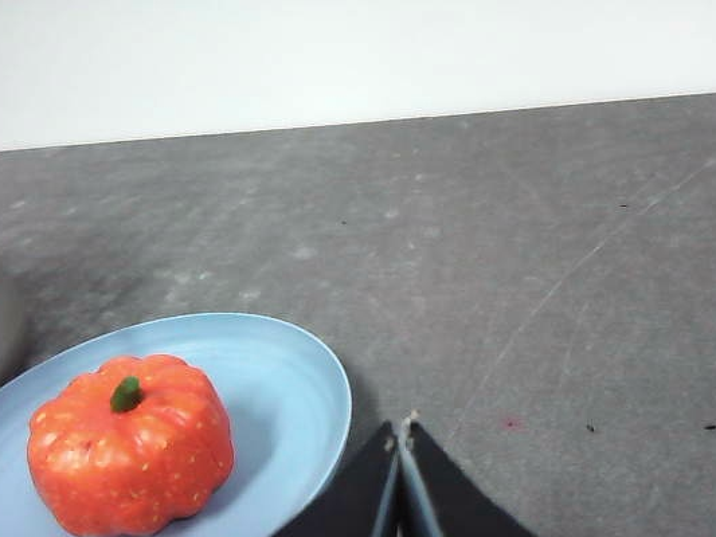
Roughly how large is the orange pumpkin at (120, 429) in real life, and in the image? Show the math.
True size ≈ 7.3 cm
Opposite edges: (93, 373), (167, 522)
Size in pixels = √((167 − 93)² + (522 − 373)²) = 166 px
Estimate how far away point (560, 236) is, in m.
0.449
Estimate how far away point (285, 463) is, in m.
0.289
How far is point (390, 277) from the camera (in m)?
0.428
